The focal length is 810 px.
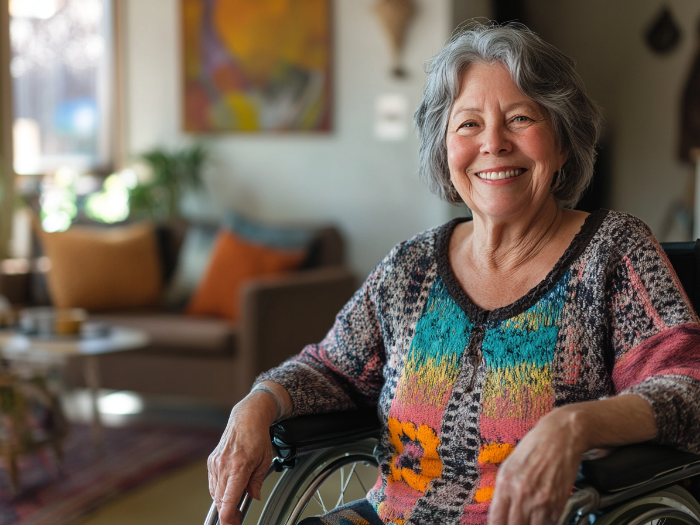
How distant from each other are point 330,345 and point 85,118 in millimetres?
4093

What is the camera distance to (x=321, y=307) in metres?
3.60

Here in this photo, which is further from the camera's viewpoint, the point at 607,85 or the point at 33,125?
the point at 607,85

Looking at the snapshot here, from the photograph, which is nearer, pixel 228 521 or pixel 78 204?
pixel 228 521

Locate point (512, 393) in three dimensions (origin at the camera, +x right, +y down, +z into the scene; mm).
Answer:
(240, 193, 1201)

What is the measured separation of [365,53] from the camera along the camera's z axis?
442cm

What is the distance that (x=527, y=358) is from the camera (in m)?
1.21

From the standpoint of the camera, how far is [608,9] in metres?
5.82

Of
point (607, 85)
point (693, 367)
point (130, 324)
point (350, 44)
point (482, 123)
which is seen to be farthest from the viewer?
point (607, 85)

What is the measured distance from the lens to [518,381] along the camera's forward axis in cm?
120

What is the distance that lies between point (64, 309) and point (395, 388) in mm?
2834

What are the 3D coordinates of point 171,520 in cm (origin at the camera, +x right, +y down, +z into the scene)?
(-55, 79, 249)

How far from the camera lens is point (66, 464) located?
2.99m

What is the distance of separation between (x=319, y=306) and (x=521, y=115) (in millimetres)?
2357

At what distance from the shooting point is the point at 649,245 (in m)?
1.20

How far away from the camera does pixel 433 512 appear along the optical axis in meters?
1.24

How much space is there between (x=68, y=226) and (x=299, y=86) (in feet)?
4.94

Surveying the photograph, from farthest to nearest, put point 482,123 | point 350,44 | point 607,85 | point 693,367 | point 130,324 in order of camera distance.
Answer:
point 607,85, point 350,44, point 130,324, point 482,123, point 693,367

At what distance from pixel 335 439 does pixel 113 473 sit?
1.80 metres

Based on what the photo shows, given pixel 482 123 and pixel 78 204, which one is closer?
pixel 482 123

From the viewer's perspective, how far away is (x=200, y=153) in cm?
471

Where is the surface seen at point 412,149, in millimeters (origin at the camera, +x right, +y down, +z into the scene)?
(336, -608, 4362)
